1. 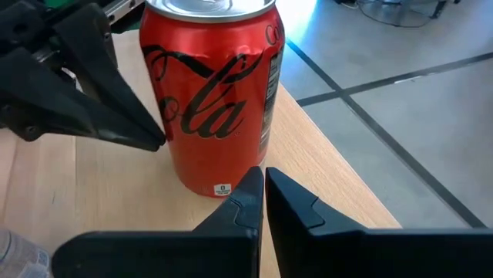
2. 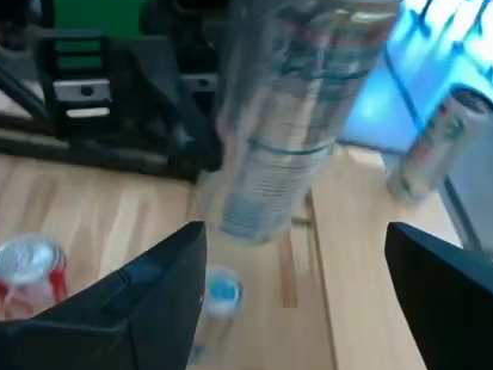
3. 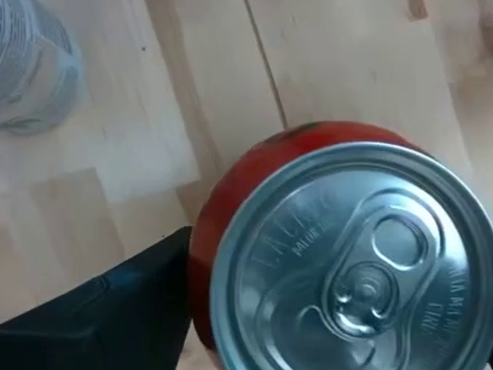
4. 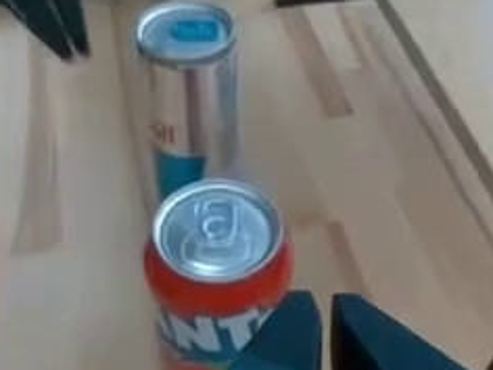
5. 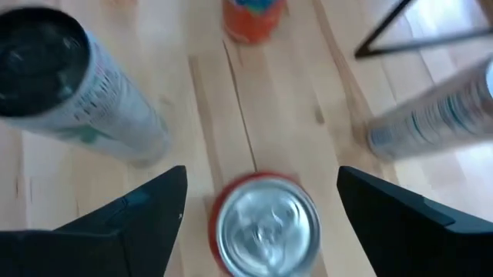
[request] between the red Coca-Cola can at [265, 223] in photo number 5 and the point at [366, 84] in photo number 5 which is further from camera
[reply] The point at [366, 84] in photo number 5.
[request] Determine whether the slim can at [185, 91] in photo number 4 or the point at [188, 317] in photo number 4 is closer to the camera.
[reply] The point at [188, 317] in photo number 4.
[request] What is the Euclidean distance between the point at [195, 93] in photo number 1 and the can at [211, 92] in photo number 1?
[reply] 0.007 m.
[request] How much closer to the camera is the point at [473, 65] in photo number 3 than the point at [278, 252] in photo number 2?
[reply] 0.395 m.
